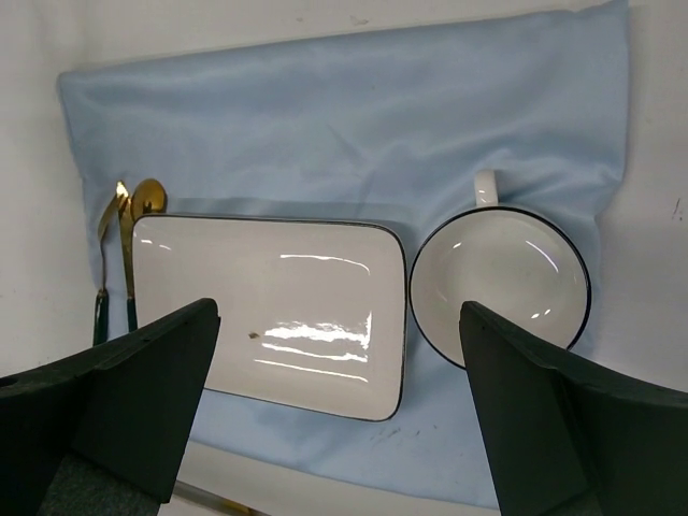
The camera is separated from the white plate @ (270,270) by 0.347 m.
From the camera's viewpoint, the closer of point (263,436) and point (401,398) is point (401,398).
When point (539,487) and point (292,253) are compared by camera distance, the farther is point (292,253).
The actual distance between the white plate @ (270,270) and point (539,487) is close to 0.285 m.
